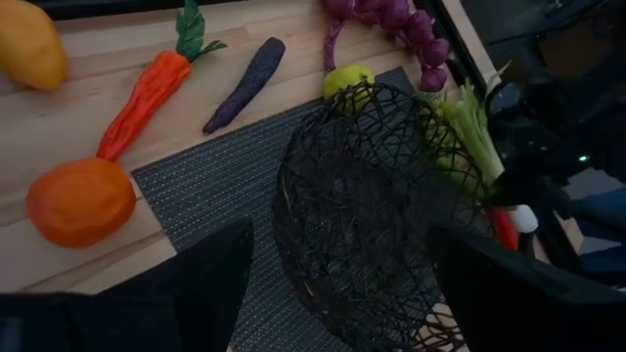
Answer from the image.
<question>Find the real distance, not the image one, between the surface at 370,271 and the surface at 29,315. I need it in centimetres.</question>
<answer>~42.3cm</answer>
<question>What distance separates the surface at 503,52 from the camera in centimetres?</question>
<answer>~220.1cm</answer>
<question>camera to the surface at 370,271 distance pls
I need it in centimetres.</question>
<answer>~42.9cm</answer>
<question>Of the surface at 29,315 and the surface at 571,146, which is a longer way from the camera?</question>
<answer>the surface at 571,146</answer>
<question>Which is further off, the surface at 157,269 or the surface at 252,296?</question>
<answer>the surface at 252,296</answer>
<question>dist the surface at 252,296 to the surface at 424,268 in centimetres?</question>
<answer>~25.7cm</answer>
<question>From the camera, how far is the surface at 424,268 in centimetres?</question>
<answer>~46.2cm</answer>
